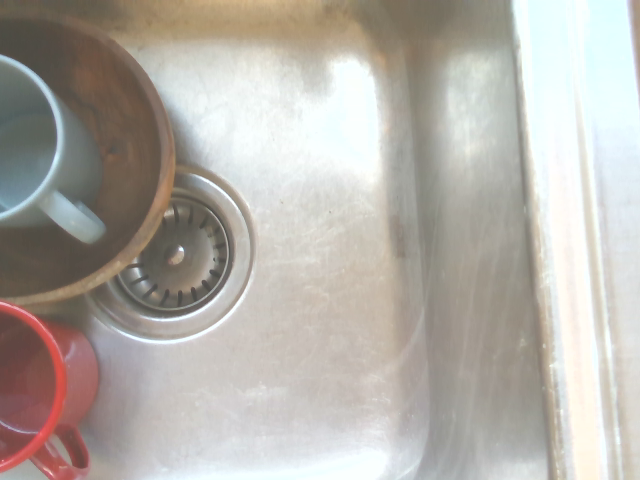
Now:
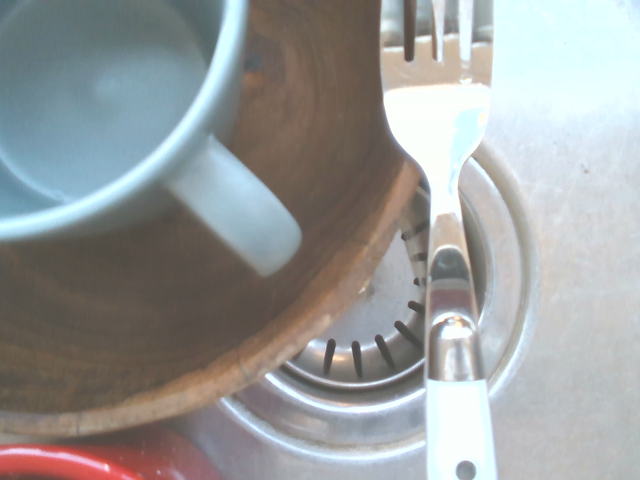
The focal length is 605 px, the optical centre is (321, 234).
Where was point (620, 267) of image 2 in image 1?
[297, 250]
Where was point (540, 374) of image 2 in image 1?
[255, 302]
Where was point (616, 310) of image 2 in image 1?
[294, 271]
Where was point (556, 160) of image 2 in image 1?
[267, 196]
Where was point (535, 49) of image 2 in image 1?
[259, 142]
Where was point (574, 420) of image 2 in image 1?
[270, 324]
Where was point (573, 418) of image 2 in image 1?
[270, 323]
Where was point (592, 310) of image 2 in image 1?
[282, 270]
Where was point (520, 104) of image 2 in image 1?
[251, 169]
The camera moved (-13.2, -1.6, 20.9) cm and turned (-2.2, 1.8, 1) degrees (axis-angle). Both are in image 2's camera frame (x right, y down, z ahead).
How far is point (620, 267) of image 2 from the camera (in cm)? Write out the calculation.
In image 1: (297, 250)
Lens distortion: small
Without the rotation = (297, 250) rotated by (2.2, -1.8, -1) degrees = (278, 227)
Parallax in x = 278 - 620 = -342 px
Pixels from centre = 278 - 321 = -43 px
Depth = (focal length × move right - pixels from centre × move ahead) / parallax = (605 × (-13.2) - (-43) × 20.9) / (-342) = (-7986 - (-898.7)) / (-342) = -7087.3 / (-342) = 20.7 cm
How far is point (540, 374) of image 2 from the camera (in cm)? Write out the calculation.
In image 1: (255, 302)
Lens distortion: small
Without the rotation = (255, 302) rotated by (2.2, -1.8, -1) degrees = (237, 280)
Parallax in x = 237 - 540 = -303 px
Pixels from centre = 237 - 321 = -84 px
Depth = (focal length × move right - pixels from centre × move ahead) / parallax = (605 × (-13.2) - (-84) × 20.9) / (-303) = (-7986 - (-1755.6)) / (-303) = -6230.4 / (-303) = 20.6 cm
